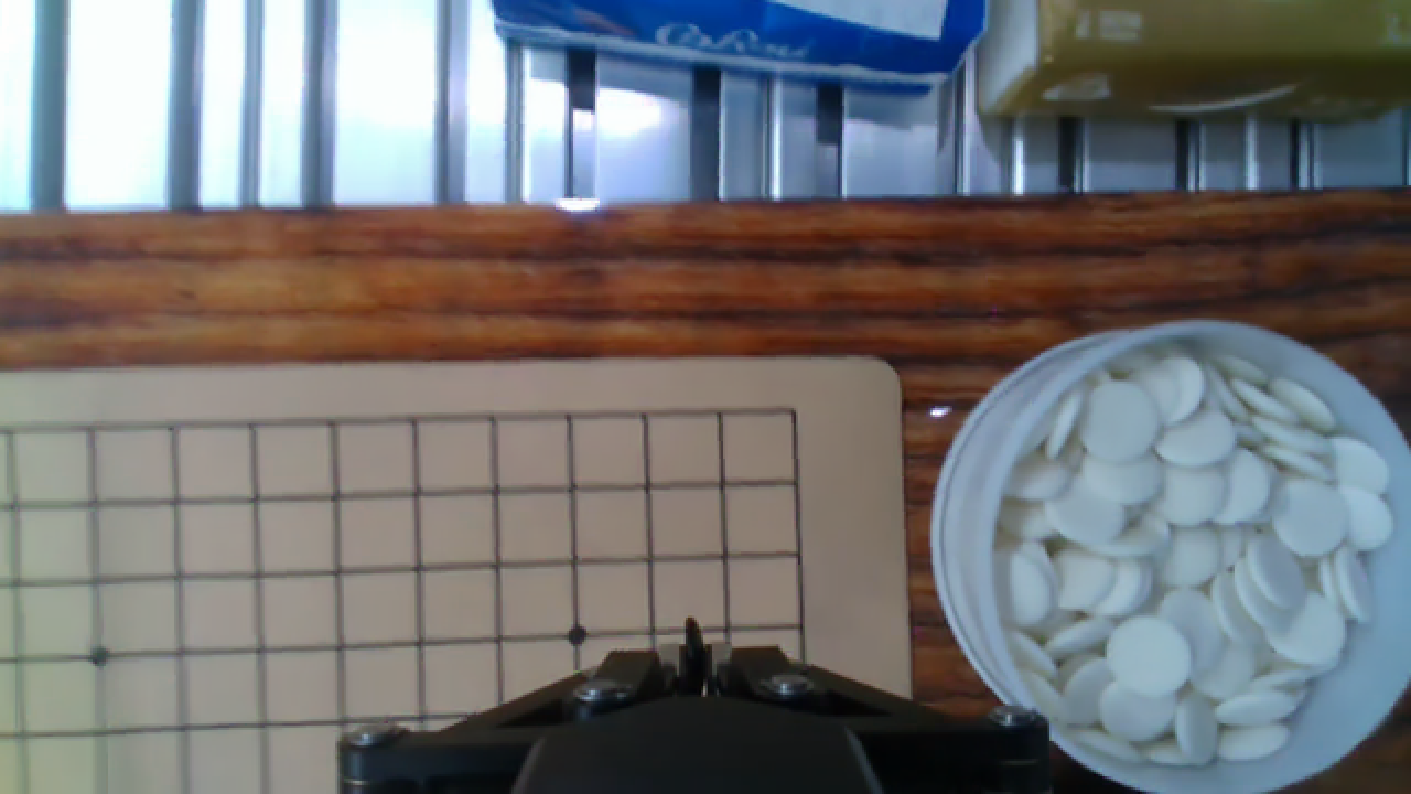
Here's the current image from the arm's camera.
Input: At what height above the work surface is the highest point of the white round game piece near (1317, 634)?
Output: Its top is 44mm up.
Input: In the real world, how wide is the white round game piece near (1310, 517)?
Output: 22mm
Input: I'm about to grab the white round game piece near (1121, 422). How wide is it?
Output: The white round game piece near (1121, 422): about 20mm.
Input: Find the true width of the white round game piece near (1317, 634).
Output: 19mm
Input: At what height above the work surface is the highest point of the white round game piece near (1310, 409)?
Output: It reaches 38mm.
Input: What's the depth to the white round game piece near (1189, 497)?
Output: I'd say 274mm.
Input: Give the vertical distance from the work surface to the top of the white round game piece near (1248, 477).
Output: Its top is 52mm up.
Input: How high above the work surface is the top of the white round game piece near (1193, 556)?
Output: Its top is 41mm up.
